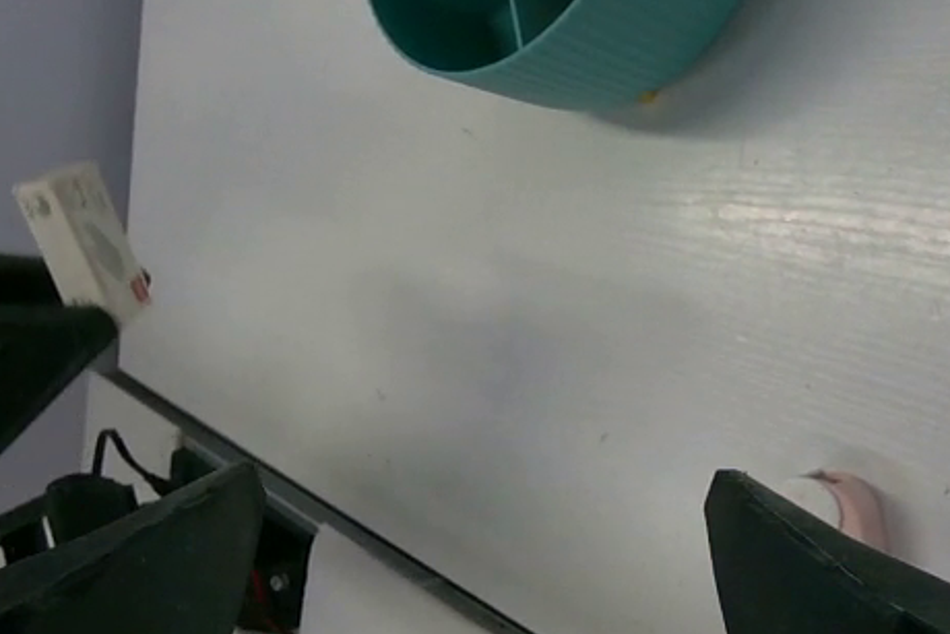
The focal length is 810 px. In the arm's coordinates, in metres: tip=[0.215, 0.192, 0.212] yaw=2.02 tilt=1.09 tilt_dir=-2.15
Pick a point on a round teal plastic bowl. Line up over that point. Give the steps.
Round teal plastic bowl: pixel (602, 17)
Spot straight below the gripper: (883, 431)
Error right in the picture: about -0.058 m
Error up in the picture: about 0.137 m
Picture right, in the arm's axes = (cos(yaw), sin(yaw)) = (cos(2.02), sin(2.02)) = (-0.434, 0.901)
Picture up, in the arm's axes = (-sin(yaw), cos(yaw)) = (-0.901, -0.434)
Move = error right * picture right + error up * picture up = -0.058 * (-0.434, 0.901) + 0.137 * (-0.901, -0.434) = (-0.098, -0.112) m
New position = tip + move = (0.215, 0.192) + (-0.098, -0.112) = (0.117, 0.080) m
Length of the move = sqrt((-0.098)^2 + (-0.112)^2) = 0.149 m
Lined up already (within 0.02 m)? 0.149 >= 0.02, so no
